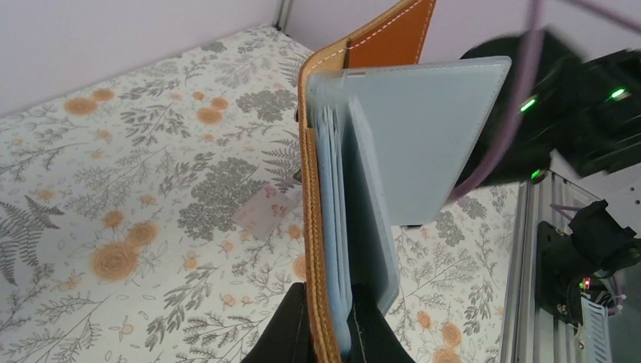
<question>Which is more close to camera, the surface at (x=358, y=306) or the surface at (x=550, y=97)?
a. the surface at (x=358, y=306) b. the surface at (x=550, y=97)</question>
<answer>a. the surface at (x=358, y=306)</answer>
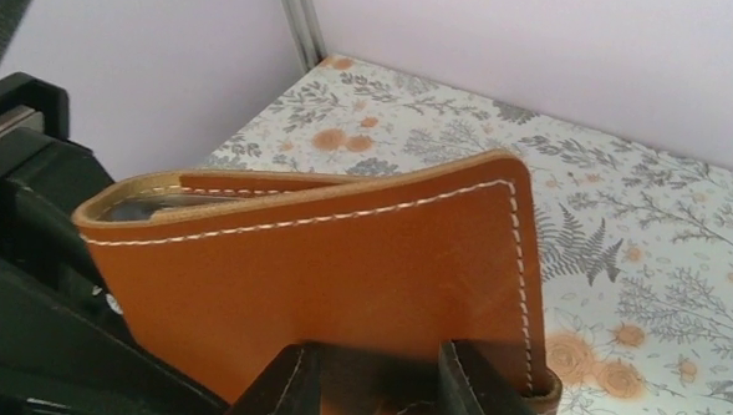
<question>Which is more close to camera, the surface at (x=95, y=345) or the surface at (x=708, y=107)?
a. the surface at (x=708, y=107) b. the surface at (x=95, y=345)</question>
<answer>b. the surface at (x=95, y=345)</answer>
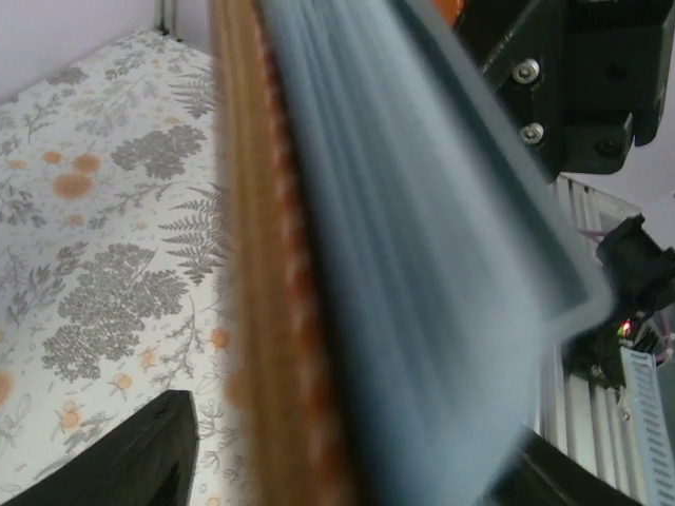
<question>Which is more close to camera, the surface at (x=567, y=146) or the surface at (x=165, y=63)?
a. the surface at (x=567, y=146) b. the surface at (x=165, y=63)</question>
<answer>a. the surface at (x=567, y=146)</answer>
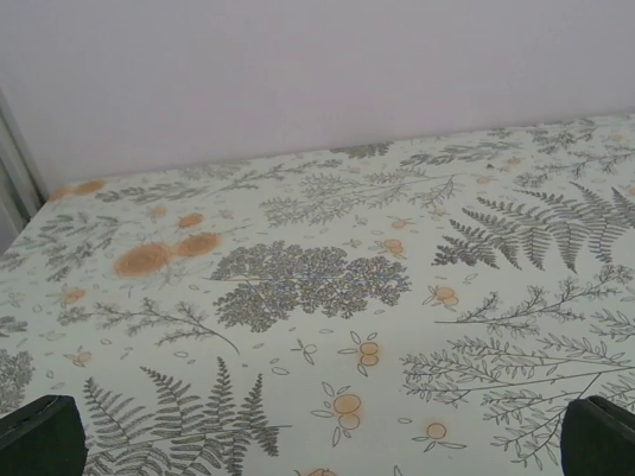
<question>Which is more close to camera, the surface at (x=286, y=62) or the surface at (x=31, y=431)?
a. the surface at (x=31, y=431) b. the surface at (x=286, y=62)</question>
<answer>a. the surface at (x=31, y=431)</answer>
